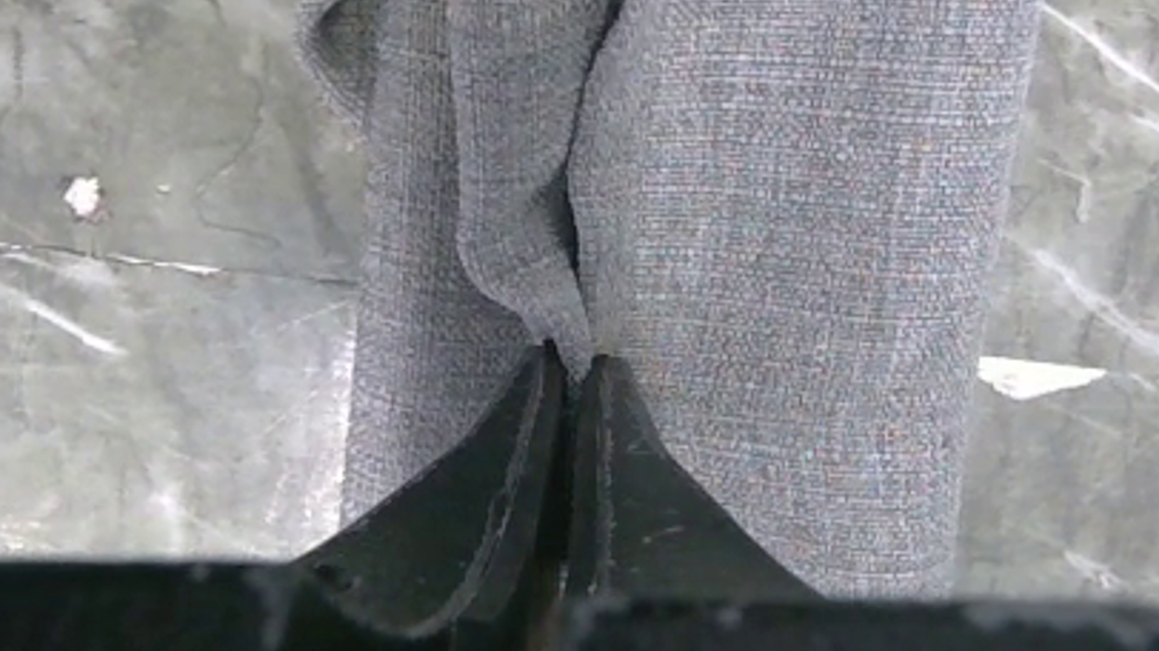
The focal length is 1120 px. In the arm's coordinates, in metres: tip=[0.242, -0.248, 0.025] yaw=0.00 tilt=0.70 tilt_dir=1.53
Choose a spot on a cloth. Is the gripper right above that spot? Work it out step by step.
Cloth: pixel (683, 112)
Where the gripper would land: (583, 352)
Error right in the image ≈ 0.013 m
Error up in the image ≈ 0.035 m
Image right, in the arm's axes = (cos(yaw), sin(yaw)) = (cos(0.00), sin(0.00)) = (1.000, 0.000)
Image up, in the arm's axes = (-sin(yaw), cos(yaw)) = (0.000, 1.000)
Move = error right × image right + error up × image up = 0.013 × (1.000, 0.000) + 0.035 × (0.000, 1.000) = (0.013, 0.035) m
Goal = tip + move = (0.242, -0.248) + (0.013, 0.035) = (0.255, -0.213) m
Length of the move = √(0.013² + 0.035²) = 0.037 m
Lined up (within 0.02 m)? 0.037 ≥ 0.02, so no
